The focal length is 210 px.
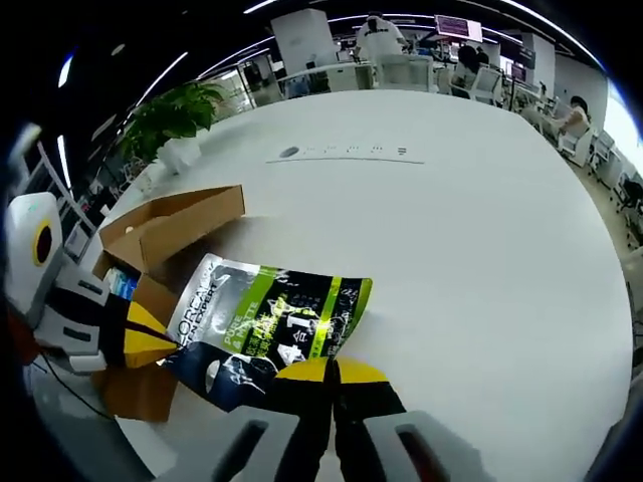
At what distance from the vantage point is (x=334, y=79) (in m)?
2.090

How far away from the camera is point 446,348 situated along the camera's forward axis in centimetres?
13.7

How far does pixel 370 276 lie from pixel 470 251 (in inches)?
4.24

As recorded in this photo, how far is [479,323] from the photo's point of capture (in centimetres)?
14.0

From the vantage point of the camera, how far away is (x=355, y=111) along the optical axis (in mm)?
466

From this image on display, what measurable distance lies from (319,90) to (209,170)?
4.120 m

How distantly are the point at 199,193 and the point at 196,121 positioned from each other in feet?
1.380

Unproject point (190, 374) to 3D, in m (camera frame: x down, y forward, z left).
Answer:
(0.085, 0.114, 0.103)

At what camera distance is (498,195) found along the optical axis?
0.212 metres

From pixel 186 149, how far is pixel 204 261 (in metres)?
0.593

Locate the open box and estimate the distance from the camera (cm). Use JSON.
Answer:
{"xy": [166, 236], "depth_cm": 15.1}

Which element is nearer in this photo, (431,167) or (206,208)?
(206,208)

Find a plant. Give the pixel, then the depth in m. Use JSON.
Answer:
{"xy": [176, 125], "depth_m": 0.384}

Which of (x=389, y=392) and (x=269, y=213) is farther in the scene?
(x=269, y=213)

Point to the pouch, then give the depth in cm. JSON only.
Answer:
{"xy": [267, 321], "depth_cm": 13.8}

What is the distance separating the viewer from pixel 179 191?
0.433 meters

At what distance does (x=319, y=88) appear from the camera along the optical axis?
315.5cm

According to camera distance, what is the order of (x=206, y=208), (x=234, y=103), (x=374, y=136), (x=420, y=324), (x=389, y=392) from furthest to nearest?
(x=234, y=103)
(x=374, y=136)
(x=206, y=208)
(x=420, y=324)
(x=389, y=392)

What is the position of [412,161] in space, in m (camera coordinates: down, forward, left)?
(-0.150, 0.282, -0.125)

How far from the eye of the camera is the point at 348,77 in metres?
2.024
